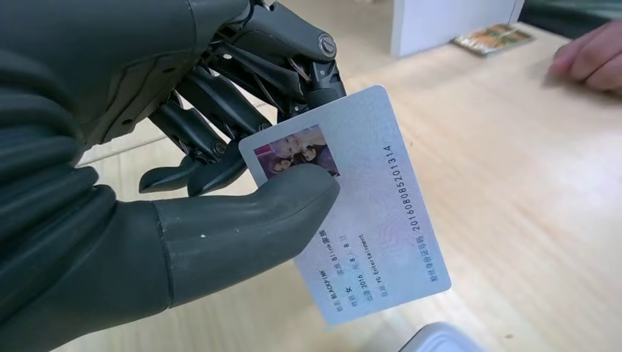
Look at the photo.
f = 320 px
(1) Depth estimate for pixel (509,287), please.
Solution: Around 16.4 cm.
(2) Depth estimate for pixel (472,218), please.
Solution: Around 19.7 cm.
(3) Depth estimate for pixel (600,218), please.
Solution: Around 18.5 cm.
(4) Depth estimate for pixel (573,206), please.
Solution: Around 19.4 cm.
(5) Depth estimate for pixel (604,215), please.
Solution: Around 18.7 cm.
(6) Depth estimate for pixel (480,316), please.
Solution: Around 15.6 cm.
